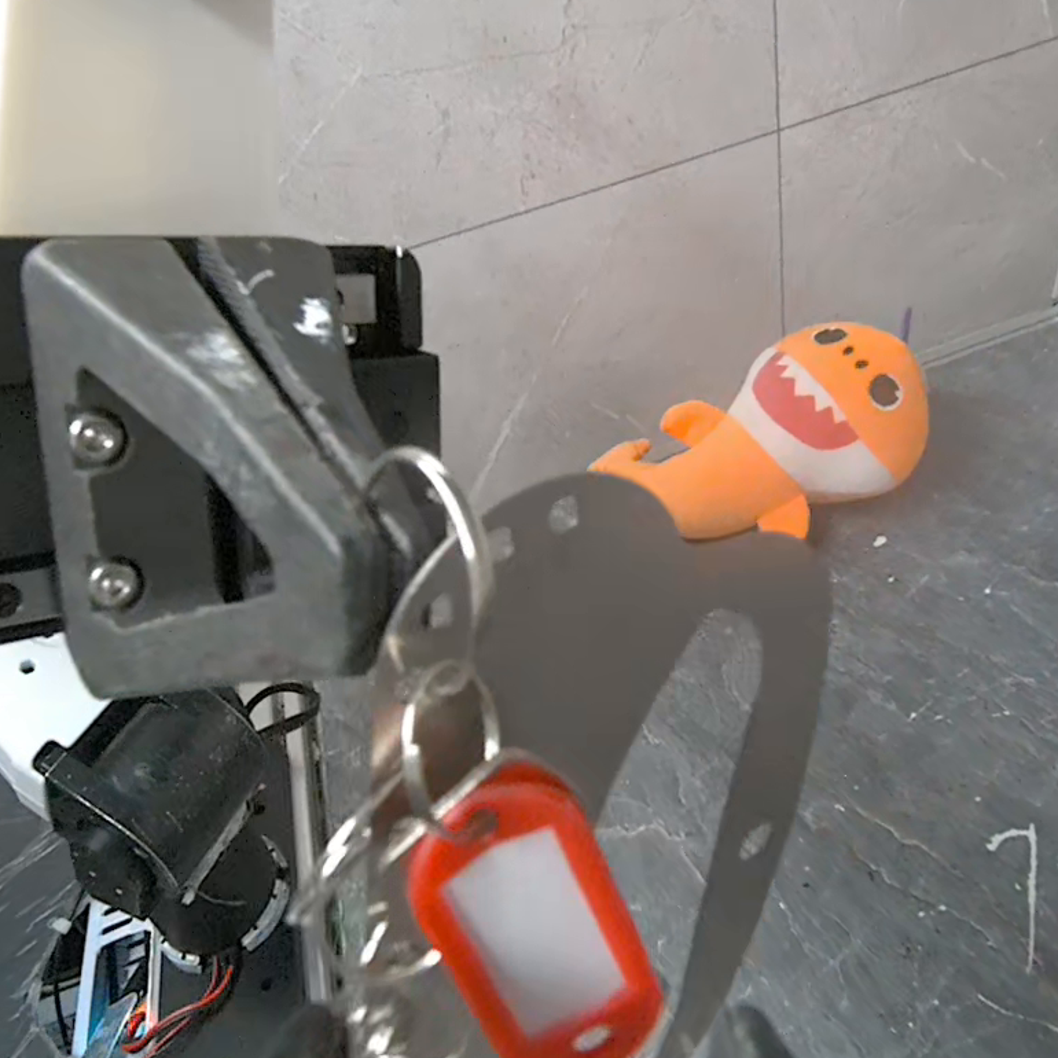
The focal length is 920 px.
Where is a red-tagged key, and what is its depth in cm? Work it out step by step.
Pixel: (518, 907)
Edge pixels: (455, 981), (614, 884)
Span in the image = sqrt((614 - 455)^2 + (981 - 884)^2) = 186 px
Actual span: about 1.9 cm
Distance = focal length * actual span / span in the image = 920 * 1.9 / 186 = 9.4 cm
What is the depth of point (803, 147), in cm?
70.0
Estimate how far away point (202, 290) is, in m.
0.131
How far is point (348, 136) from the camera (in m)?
0.612
